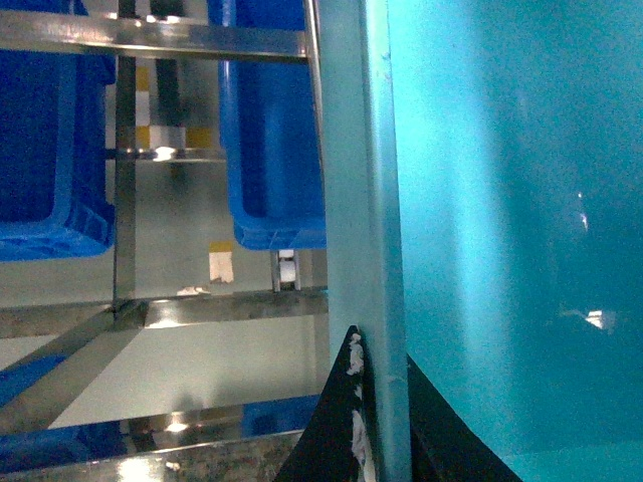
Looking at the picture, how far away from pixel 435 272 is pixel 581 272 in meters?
0.073

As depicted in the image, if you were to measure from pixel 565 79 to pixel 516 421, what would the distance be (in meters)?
0.157

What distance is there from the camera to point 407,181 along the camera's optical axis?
0.169 meters

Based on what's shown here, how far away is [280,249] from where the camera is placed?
573 mm

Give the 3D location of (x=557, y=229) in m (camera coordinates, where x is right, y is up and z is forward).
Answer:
(0.104, 0.009, 0.184)

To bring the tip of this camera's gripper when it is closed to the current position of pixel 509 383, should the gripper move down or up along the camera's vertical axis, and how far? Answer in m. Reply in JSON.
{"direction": "down", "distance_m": 0.033}

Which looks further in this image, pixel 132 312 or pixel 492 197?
pixel 132 312

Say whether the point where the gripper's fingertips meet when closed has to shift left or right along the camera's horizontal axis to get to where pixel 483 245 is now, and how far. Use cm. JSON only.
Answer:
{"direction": "right", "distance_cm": 5.8}

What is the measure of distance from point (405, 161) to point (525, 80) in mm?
74

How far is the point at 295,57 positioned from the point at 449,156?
137 millimetres

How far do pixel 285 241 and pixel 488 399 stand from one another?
1.315ft

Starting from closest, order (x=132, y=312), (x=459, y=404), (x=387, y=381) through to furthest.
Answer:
(x=387, y=381)
(x=459, y=404)
(x=132, y=312)

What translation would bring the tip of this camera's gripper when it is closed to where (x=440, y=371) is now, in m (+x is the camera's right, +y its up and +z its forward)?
(0.036, -0.026, 0.062)

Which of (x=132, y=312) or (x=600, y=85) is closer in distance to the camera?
(x=600, y=85)

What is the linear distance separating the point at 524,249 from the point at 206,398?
71.4 centimetres

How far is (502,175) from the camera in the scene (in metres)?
0.180

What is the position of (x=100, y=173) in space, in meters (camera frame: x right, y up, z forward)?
(-0.275, 0.092, 0.497)

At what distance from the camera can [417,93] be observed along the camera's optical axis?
0.174 m

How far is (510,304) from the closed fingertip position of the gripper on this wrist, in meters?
0.101

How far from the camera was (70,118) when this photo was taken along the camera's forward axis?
1.335ft

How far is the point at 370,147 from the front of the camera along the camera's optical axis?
65mm

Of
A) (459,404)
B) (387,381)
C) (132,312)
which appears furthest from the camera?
(132,312)

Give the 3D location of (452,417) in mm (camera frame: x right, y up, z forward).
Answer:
(21, -28, 68)

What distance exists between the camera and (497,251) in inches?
6.91

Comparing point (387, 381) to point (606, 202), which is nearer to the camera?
point (387, 381)

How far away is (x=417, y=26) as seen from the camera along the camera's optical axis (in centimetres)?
17.6

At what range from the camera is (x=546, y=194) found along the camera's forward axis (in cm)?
18.4
